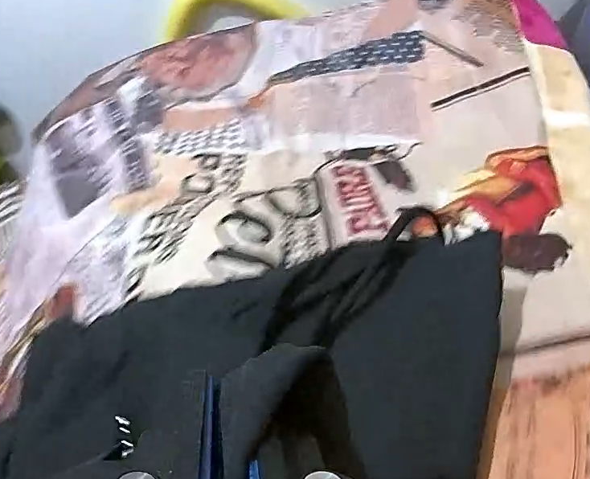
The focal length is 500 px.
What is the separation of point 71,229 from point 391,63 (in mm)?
446

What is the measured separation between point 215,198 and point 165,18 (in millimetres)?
1030

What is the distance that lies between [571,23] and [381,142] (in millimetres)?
967

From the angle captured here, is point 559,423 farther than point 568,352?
No

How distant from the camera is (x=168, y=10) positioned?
1294mm

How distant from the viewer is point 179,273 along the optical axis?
408 mm

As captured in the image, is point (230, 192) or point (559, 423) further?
point (230, 192)

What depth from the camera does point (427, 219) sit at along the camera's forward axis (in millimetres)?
437

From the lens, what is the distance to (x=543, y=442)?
0.220 m

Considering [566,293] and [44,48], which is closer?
[566,293]

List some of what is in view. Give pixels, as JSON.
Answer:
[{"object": "drawstring", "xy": [385, 247]}]

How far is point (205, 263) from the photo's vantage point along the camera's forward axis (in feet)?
1.329

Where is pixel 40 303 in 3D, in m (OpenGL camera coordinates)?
(-0.332, -0.083, -0.587)

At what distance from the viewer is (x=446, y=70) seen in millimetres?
547

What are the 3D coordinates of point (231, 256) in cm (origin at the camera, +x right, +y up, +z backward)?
(-5.2, -1.4, -40.3)

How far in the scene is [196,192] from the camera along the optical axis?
1.848 ft

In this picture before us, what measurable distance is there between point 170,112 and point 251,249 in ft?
1.077

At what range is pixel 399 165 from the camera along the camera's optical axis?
1.684 feet
